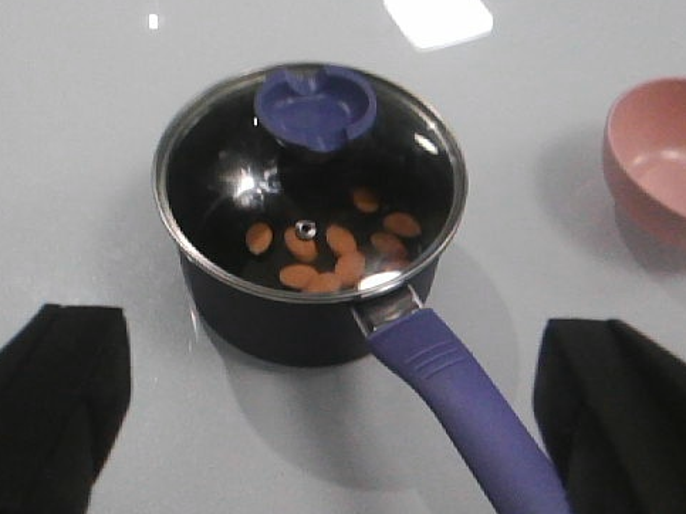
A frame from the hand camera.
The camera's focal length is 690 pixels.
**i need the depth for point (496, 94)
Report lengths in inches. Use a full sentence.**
Along the camera's viewing axis, point (496, 94) is 21.9 inches out.

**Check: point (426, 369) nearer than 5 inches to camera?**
No

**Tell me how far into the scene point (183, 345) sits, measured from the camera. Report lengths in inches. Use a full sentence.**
From the lens, point (183, 345) is about 16.5 inches away.

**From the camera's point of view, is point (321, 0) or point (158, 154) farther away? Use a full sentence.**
Comparing point (321, 0) and point (158, 154), the more distant object is point (321, 0).

